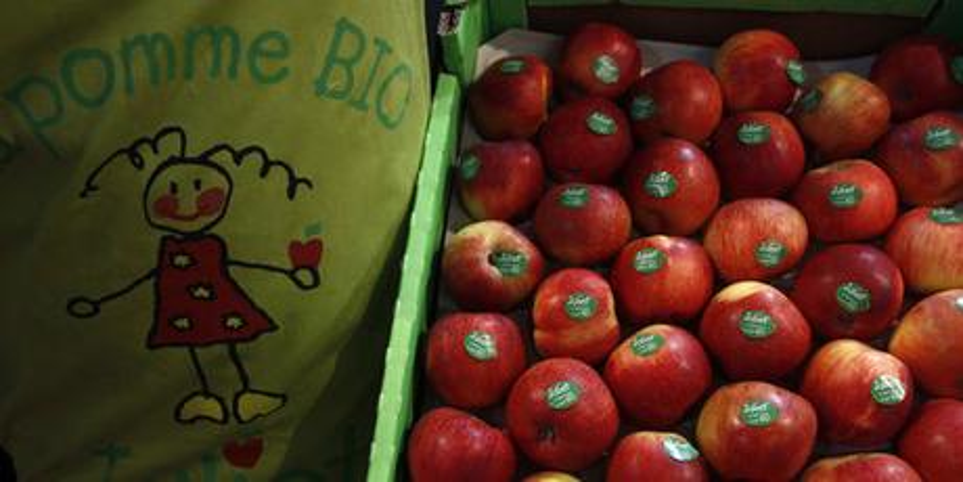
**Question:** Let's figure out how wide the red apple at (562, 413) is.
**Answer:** Approximately 7.6 cm

